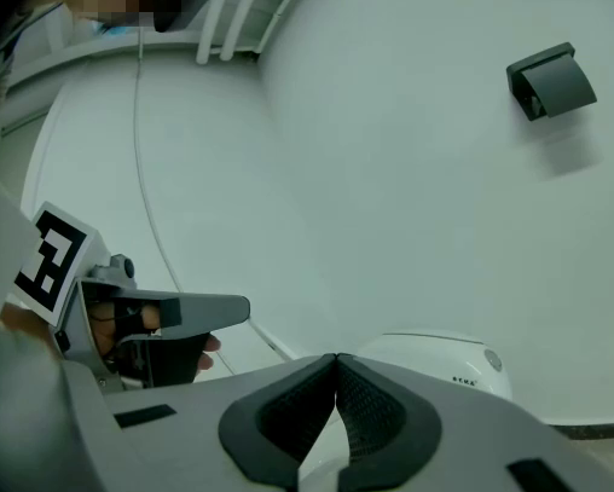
The spot at pixel <213, 126> lies at roughly 99.7 centimeters from the camera.
Comparing the spot at pixel <177, 223> with the spot at pixel <474, 213>, the object at greater depth is the spot at pixel <177, 223>.
In camera coordinates, the spot at pixel <407, 360> has a depth of 30.9 centimeters.
Relative to the camera, the spot at pixel <301, 215> sits at a depth of 110.6 centimeters.
